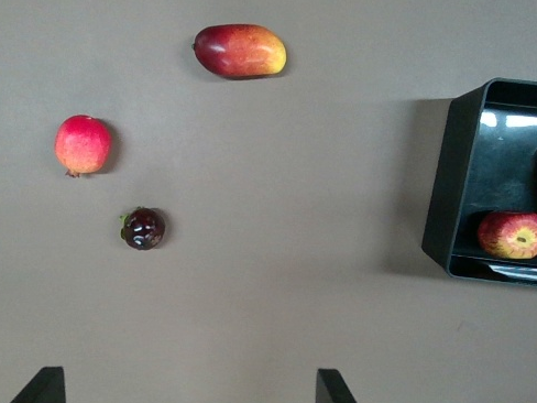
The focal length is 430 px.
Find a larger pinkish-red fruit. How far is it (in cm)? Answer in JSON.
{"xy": [83, 141], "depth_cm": 56.3}
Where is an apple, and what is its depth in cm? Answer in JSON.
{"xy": [507, 235], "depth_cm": 55.4}
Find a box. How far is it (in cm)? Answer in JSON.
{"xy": [505, 126], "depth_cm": 59.1}
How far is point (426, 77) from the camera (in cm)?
58.4
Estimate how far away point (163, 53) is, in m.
0.596
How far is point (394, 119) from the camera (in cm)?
59.7
